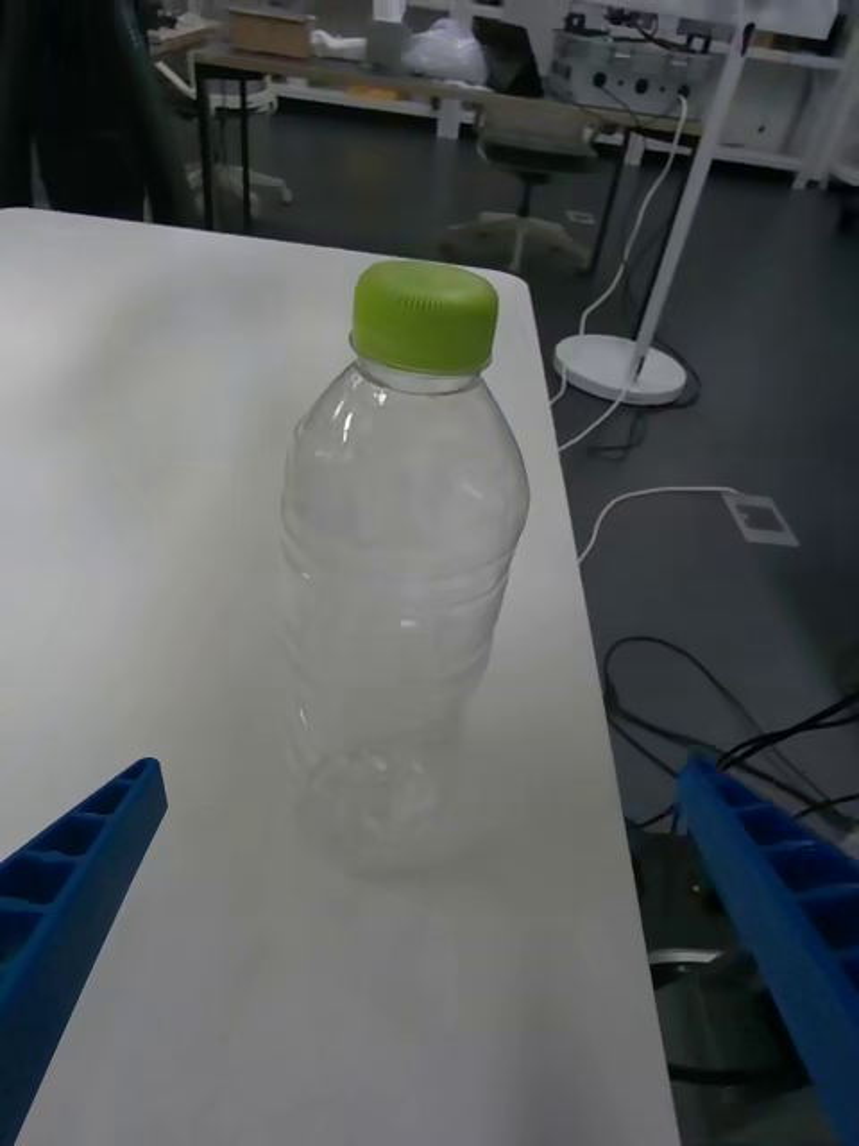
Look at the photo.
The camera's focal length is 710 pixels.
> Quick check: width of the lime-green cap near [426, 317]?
~30 mm.
